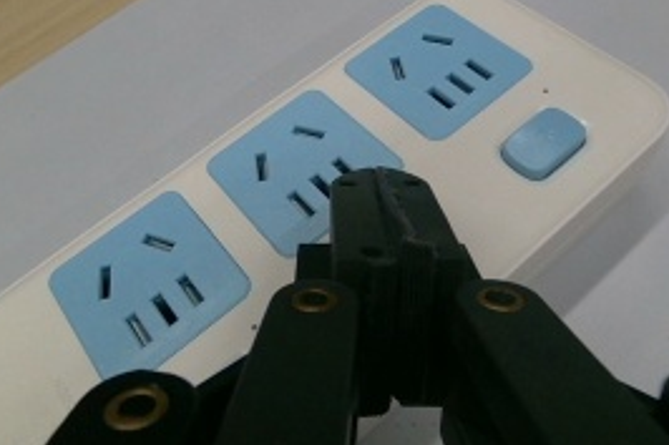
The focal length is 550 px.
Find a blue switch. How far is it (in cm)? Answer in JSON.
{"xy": [544, 144], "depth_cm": 11.7}
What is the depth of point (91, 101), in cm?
18.6
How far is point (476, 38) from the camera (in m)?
0.137
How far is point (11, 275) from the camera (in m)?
0.155
